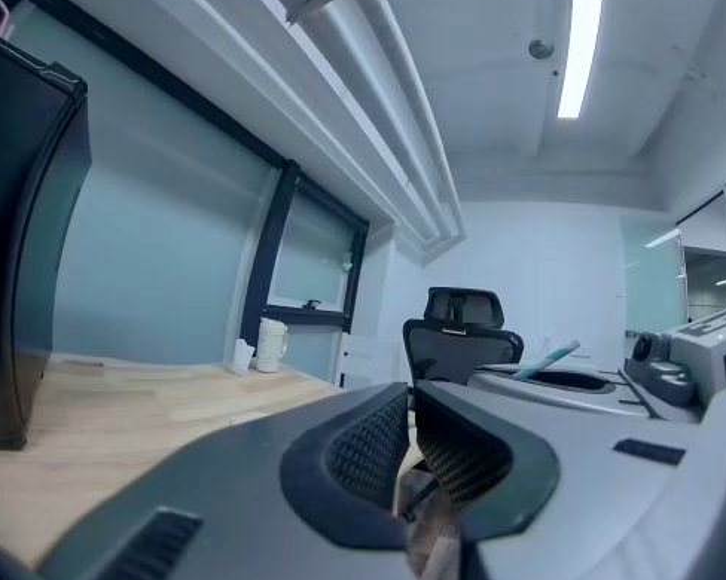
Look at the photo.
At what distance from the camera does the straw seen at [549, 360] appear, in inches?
4.1 inches.

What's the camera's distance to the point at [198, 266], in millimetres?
977 millimetres.

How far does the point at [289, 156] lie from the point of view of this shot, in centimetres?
117.3 centimetres.

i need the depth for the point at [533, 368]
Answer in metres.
0.109 metres.

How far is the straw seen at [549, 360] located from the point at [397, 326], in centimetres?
208.7 centimetres.

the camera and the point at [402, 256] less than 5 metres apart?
Yes.

